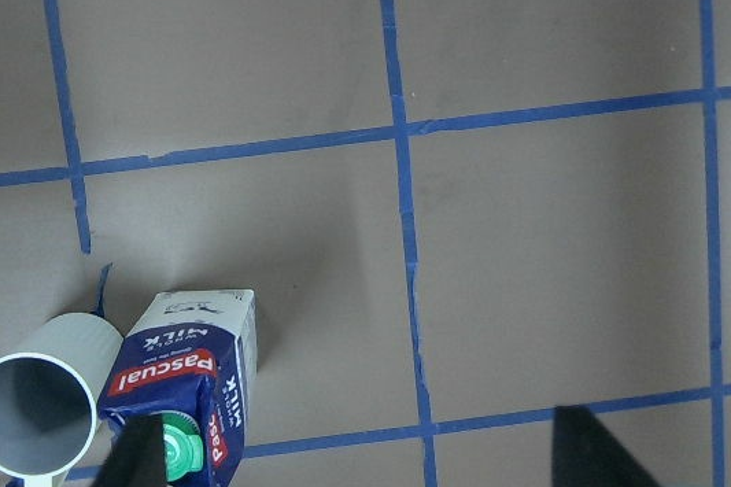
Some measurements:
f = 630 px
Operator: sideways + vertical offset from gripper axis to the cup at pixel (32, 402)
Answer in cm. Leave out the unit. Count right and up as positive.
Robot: [-21.4, -12.2]
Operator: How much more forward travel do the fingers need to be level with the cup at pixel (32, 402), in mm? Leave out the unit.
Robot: 294
